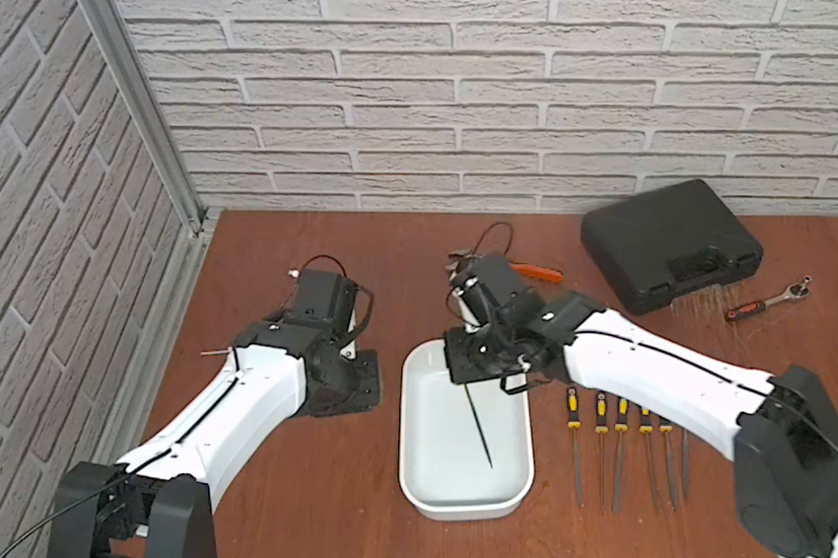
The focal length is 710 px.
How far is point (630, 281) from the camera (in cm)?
108.3
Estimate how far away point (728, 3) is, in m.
0.975
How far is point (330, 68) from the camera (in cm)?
105.0
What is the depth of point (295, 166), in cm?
119.5
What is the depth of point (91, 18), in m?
0.953
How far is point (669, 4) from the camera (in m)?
0.976
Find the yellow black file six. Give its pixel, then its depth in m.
(601, 417), 0.983 m
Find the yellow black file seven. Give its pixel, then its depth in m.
(573, 400), 0.993 m
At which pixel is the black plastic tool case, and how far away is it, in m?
(655, 247), 1.127 m
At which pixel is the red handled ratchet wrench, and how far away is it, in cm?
(748, 310), 109.8 cm
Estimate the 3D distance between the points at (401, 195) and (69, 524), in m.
0.862
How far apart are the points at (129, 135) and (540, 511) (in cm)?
80.9
